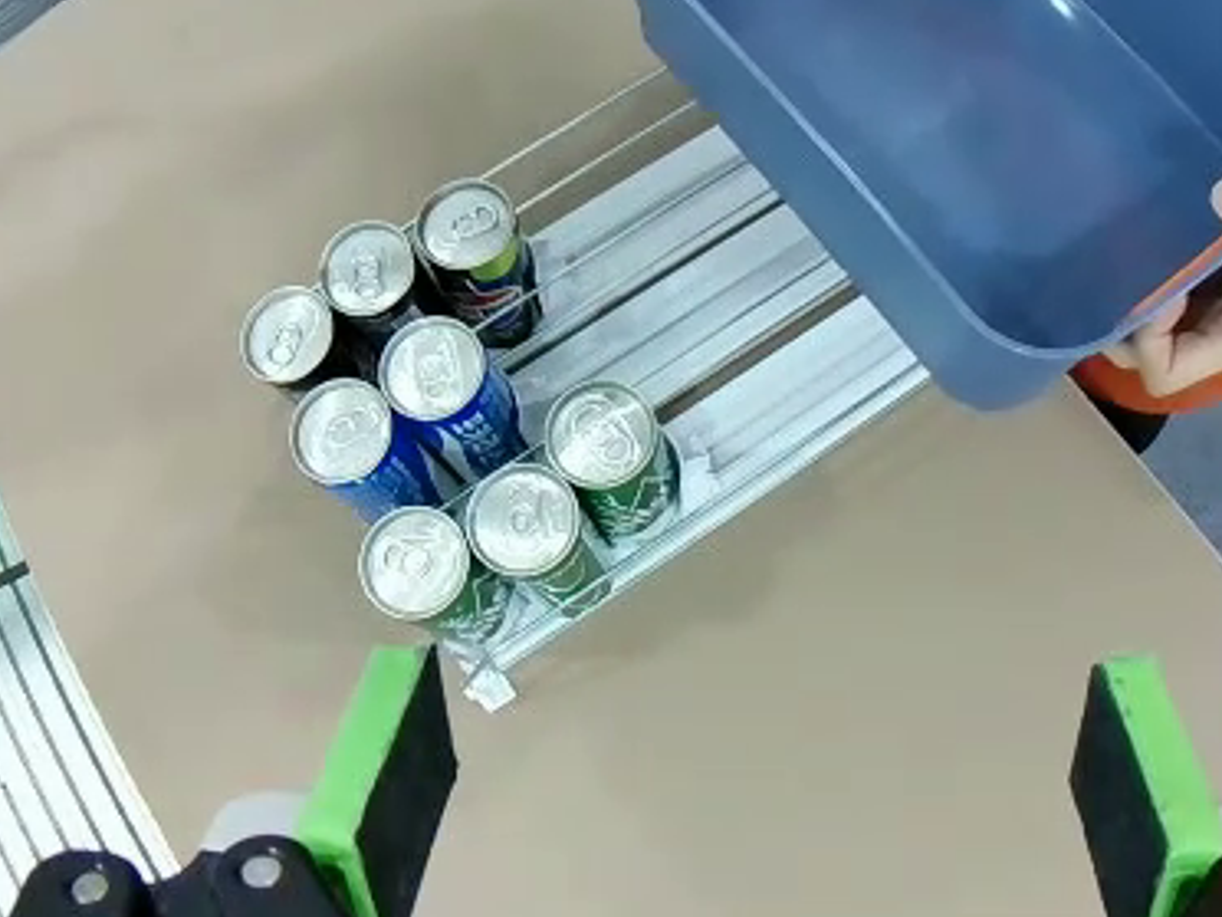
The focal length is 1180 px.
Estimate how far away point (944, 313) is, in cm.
42.6
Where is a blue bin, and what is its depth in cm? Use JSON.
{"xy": [996, 73], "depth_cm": 52.4}
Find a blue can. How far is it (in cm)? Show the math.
Position in the image: (441, 386)
Opposite edges: (414, 426), (495, 365)
Size in pixels = √((495 - 414)² + (426 - 365)²) = 101 px
Physical size ≈ 4.8 cm
Distance = focal length × physical size / size in pixels = 1180 × 4.8 / 101 = 56.1 cm
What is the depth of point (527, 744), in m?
0.618
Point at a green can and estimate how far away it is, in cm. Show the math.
Position in the image: (422, 570)
Opposite edges: (416, 623), (458, 523)
Size in pixels = √((458 - 416)² + (623 - 523)²) = 108 px
Physical size ≈ 4.9 cm
Distance = focal length × physical size / size in pixels = 1180 × 4.9 / 108 = 53.5 cm
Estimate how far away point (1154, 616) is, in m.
0.633
